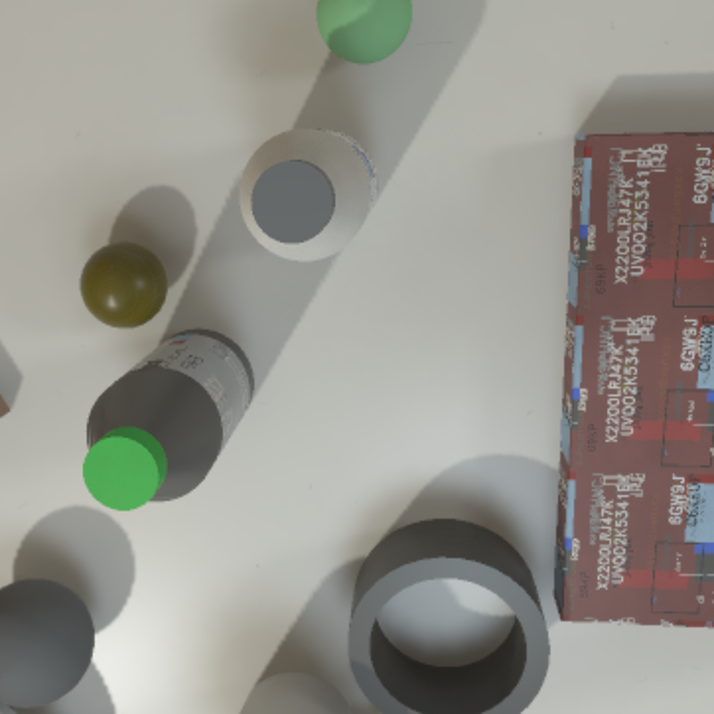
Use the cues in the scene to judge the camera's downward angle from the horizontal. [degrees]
77

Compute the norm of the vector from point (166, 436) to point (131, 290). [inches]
3.9

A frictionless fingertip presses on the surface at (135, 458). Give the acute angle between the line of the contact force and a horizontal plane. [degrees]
89

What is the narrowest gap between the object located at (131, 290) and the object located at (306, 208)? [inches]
2.4

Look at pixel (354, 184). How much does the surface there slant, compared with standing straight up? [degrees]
28

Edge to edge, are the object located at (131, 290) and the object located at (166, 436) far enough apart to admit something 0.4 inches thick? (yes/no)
yes

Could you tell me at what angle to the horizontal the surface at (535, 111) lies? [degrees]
0

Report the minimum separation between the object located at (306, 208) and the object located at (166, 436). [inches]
2.6

